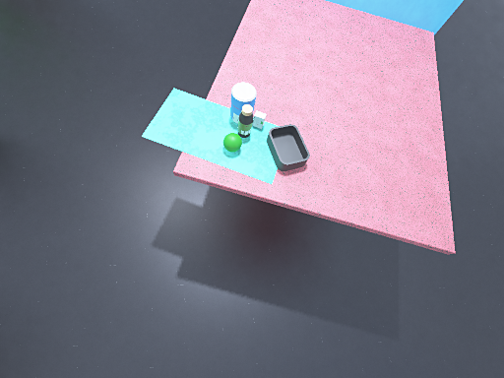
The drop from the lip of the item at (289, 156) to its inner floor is 4 cm.
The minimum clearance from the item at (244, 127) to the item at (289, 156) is 5 cm.
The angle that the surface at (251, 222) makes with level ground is 0 degrees.
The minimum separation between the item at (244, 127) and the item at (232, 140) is 2 cm.
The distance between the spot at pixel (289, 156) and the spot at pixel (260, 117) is 15 cm.
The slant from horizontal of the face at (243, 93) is 0 degrees.
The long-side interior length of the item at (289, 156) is 12 cm.
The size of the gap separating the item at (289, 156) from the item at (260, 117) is 4 cm.
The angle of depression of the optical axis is 66 degrees.
